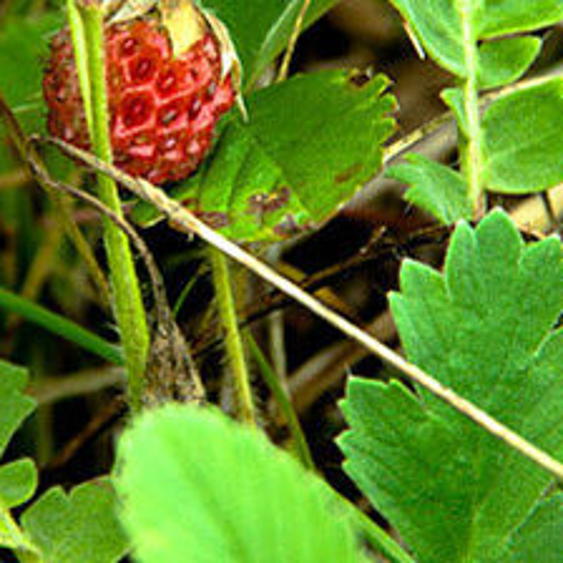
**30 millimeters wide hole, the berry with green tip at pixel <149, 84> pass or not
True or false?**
True

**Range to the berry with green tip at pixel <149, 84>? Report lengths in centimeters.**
15.4

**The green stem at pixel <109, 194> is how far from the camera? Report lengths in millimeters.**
147

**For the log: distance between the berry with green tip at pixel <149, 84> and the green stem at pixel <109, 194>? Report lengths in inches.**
0.4

